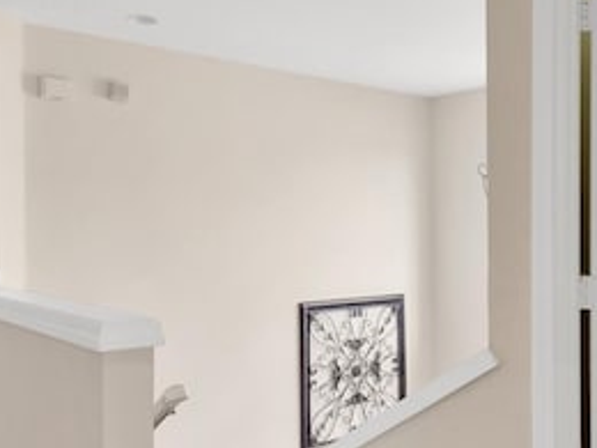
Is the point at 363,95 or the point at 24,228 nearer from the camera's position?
the point at 24,228

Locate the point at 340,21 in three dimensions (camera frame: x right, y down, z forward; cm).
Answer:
(24, -113, 413)

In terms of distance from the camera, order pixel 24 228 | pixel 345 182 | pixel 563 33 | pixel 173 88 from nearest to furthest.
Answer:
pixel 563 33 → pixel 24 228 → pixel 173 88 → pixel 345 182

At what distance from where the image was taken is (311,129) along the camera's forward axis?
18.6 feet

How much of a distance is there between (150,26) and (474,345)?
3.76 metres

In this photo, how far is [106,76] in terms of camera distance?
4.54 metres

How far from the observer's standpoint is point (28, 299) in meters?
2.18

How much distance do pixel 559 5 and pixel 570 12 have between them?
0.13ft

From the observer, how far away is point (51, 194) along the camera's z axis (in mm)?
4254

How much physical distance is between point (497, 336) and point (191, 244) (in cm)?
335

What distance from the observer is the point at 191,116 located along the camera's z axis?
196 inches

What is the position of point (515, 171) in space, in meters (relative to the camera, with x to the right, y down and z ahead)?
(0.54, -0.13, 1.83)

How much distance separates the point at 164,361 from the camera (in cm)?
480

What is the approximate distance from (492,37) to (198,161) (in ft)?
11.0

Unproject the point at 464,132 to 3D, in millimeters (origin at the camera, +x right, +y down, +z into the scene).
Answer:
(1419, -780, 6260)

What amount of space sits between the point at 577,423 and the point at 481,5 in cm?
260

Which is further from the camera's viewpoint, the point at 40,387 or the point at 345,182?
the point at 345,182

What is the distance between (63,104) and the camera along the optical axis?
4318 mm

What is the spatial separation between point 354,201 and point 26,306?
4.13 metres

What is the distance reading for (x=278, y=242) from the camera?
5.50 metres

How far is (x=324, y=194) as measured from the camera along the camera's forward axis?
5.79 meters

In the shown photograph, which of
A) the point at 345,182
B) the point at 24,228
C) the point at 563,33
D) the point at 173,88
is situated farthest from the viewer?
the point at 345,182

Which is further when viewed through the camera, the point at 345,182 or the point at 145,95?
the point at 345,182
